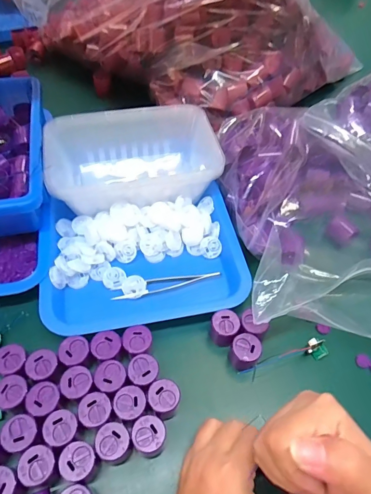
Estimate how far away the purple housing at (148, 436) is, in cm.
31.6
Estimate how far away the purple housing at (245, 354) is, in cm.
36.3
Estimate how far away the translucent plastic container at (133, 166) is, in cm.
48.9
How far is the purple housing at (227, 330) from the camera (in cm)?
37.7
